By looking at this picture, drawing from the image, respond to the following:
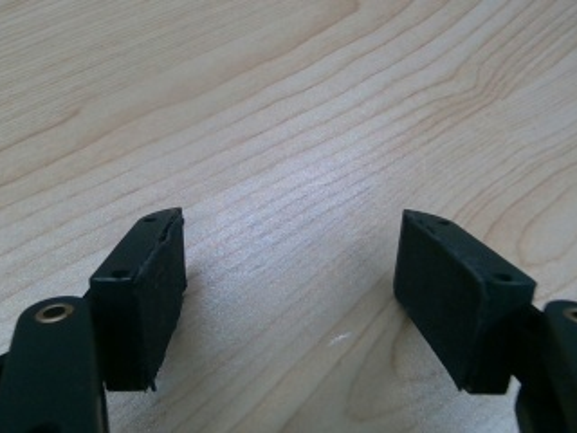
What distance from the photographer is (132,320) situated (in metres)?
0.065

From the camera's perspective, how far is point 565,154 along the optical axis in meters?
0.139

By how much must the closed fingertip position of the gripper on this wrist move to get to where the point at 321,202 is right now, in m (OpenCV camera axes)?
(0.011, -0.012, 0.008)

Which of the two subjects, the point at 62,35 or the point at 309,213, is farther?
the point at 62,35

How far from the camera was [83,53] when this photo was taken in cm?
15.0

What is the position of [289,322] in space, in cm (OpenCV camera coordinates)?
(0.0, 2.7, 10.2)

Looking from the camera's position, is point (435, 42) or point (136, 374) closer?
point (136, 374)

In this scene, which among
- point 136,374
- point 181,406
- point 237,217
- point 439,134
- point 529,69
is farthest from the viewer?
point 529,69

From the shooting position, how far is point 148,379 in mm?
68

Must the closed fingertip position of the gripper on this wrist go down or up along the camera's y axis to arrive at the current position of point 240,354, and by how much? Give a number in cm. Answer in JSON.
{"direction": "down", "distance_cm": 2.7}

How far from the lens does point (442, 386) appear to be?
98mm

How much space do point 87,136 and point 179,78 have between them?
41 millimetres

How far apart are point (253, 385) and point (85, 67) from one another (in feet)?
0.434

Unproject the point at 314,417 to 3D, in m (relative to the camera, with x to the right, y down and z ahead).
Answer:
(0.006, 0.047, 0.091)

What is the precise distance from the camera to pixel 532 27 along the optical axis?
0.176 meters

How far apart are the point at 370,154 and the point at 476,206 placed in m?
0.036

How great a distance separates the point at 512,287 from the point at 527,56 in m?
0.136

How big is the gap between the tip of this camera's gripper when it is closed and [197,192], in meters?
0.032

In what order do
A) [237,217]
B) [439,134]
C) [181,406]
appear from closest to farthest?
[181,406] → [237,217] → [439,134]

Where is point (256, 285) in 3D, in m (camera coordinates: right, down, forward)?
(-0.009, 0.019, 0.107)

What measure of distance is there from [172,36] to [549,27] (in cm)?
15.9

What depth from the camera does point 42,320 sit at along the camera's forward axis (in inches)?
2.38

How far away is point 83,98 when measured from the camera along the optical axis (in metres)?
0.137

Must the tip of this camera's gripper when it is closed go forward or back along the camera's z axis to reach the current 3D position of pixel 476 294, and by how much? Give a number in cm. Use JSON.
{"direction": "back", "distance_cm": 4.5}

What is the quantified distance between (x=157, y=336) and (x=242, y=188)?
0.060 meters

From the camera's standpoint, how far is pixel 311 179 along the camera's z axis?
126mm

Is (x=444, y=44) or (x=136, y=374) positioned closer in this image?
(x=136, y=374)
